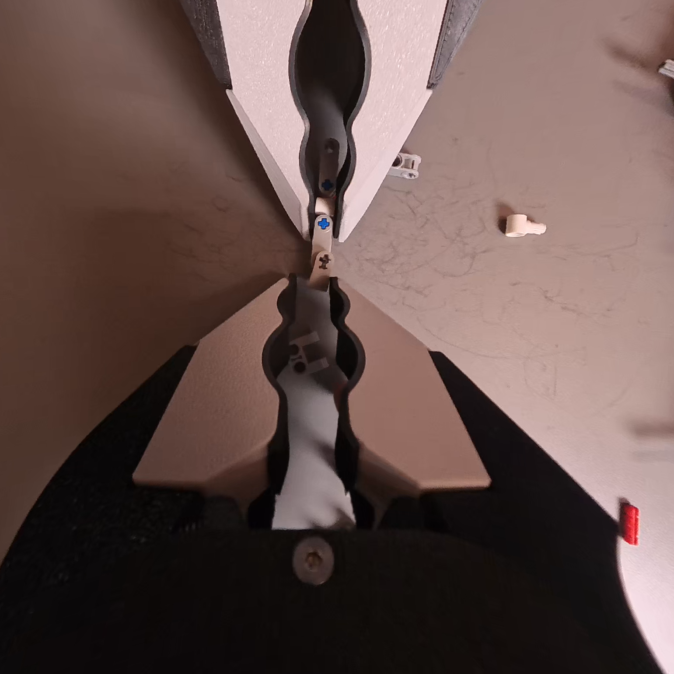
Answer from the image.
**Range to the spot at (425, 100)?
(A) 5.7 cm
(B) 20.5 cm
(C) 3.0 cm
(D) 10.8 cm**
(D)

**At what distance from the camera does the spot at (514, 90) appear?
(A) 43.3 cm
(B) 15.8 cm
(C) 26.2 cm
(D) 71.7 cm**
(B)

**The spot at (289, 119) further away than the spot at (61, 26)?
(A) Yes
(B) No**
(B)

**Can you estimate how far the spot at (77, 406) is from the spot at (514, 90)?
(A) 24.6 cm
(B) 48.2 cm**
(A)

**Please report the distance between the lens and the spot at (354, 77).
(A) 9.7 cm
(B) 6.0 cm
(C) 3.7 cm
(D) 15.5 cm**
(D)

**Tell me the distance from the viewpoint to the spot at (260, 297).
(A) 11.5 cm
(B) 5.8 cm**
(A)

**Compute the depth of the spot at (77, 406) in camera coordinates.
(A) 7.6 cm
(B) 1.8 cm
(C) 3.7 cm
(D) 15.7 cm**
(D)

